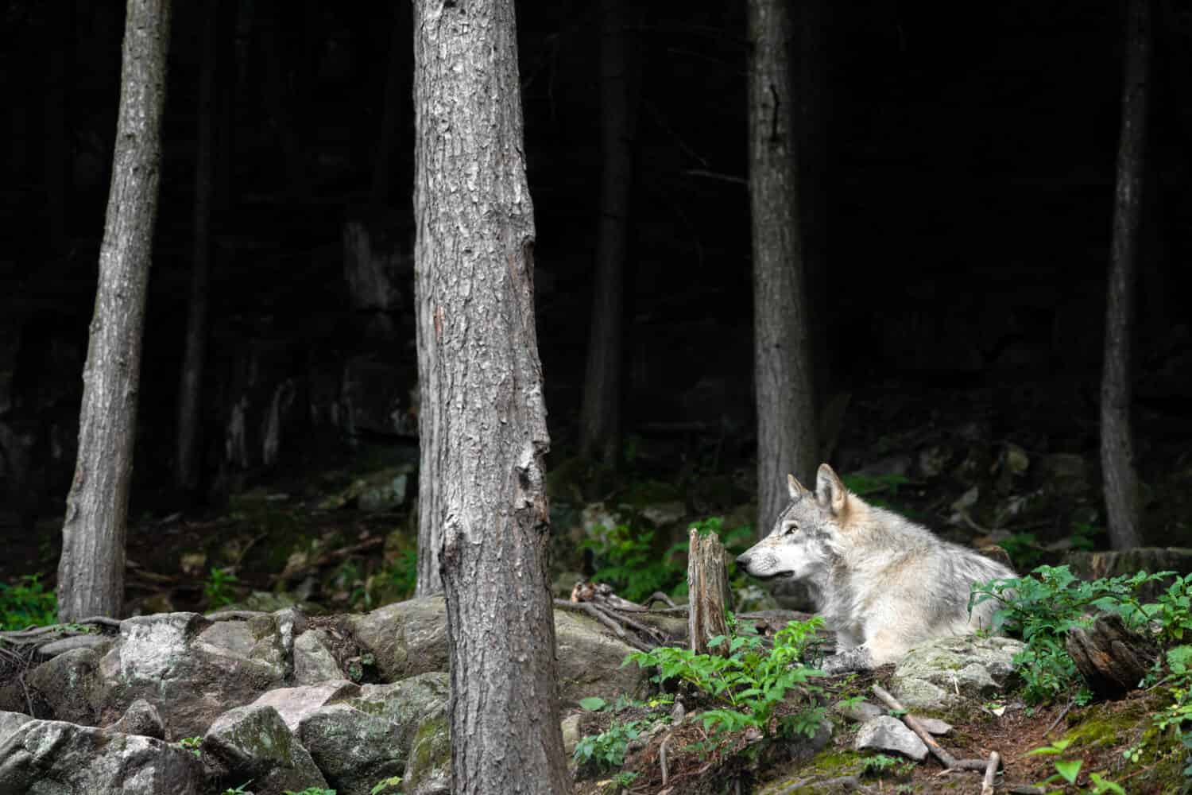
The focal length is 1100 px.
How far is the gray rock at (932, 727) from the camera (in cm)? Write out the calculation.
Edges: (910, 723), (953, 731)
Actual span ≈ 21.3 cm
Span in pixels = √((953 - 910)² + (731 - 723)²) = 44 px
Depth = focal length × actual span / span in pixels = 1100 × 21.3 / 44 = 532.5 cm
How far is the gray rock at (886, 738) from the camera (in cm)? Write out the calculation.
Edges: (854, 737), (928, 750)
Actual span ≈ 34.9 cm
Span in pixels = √((928 - 854)² + (750 - 737)²) = 75 px
Depth = focal length × actual span / span in pixels = 1100 × 34.9 / 75 = 511.9 cm
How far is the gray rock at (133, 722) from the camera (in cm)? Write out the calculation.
Edges: (106, 727), (165, 738)
Actual span ≈ 34.3 cm
Span in pixels = √((165 - 106)² + (738 - 727)²) = 60 px
Depth = focal length × actual span / span in pixels = 1100 × 34.3 / 60 = 628.8 cm
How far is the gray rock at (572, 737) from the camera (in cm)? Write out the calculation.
Edges: (570, 712), (570, 757)
Actual span ≈ 25.1 cm
Span in pixels = 757 - 712 = 45 px
Depth = focal length × actual span / span in pixels = 1100 × 25.1 / 45 = 613.6 cm
